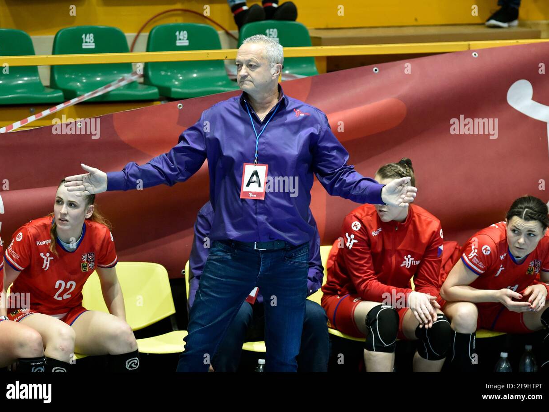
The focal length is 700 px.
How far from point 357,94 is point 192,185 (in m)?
1.13

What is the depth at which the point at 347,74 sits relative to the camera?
423 centimetres

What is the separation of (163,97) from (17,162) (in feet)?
5.52

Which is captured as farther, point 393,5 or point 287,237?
point 393,5

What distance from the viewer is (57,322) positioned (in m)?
3.25

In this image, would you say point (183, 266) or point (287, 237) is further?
point (183, 266)

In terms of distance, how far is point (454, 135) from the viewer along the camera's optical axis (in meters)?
4.23

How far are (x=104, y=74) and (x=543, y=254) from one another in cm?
345

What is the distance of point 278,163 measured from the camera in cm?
268

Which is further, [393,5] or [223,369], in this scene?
[393,5]

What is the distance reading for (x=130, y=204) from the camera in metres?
4.00

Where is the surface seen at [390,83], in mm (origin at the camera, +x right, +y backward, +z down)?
(697, -4219, -733)

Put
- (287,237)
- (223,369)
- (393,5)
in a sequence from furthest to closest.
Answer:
1. (393,5)
2. (223,369)
3. (287,237)

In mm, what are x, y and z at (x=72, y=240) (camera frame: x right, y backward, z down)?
(-979, -3400, 165)

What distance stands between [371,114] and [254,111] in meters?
1.52

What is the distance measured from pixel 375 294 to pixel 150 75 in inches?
111

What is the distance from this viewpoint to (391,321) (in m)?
3.34

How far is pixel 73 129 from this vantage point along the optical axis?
3.89 meters

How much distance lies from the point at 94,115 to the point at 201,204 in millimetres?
1136

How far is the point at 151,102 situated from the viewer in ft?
16.6

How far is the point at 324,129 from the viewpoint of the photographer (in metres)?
2.79

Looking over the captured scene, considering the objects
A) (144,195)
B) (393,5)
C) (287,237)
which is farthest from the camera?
(393,5)

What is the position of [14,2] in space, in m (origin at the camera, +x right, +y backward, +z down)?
(-2.24, -6.07, -1.75)
